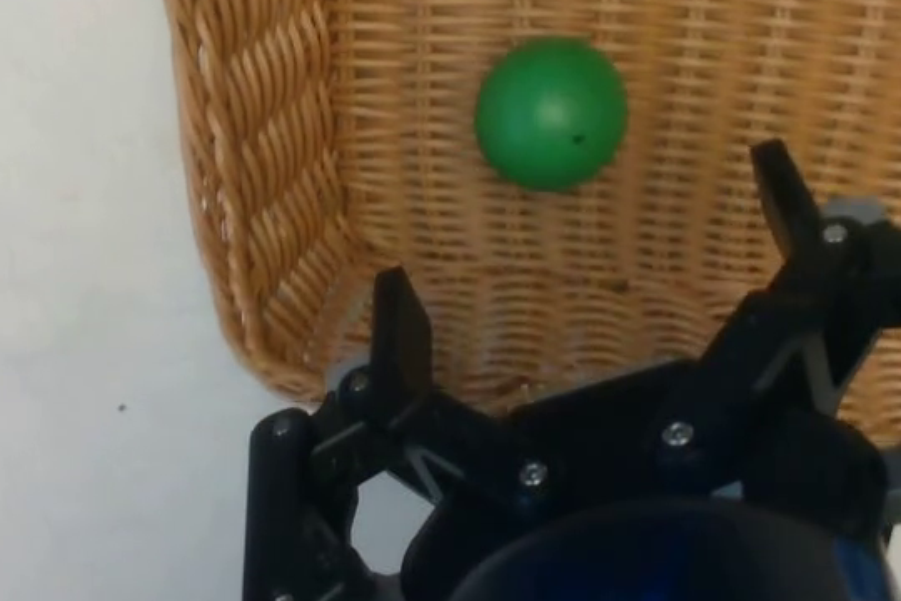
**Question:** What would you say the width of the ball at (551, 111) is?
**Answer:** 43 mm

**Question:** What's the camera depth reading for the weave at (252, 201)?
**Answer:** 305 mm

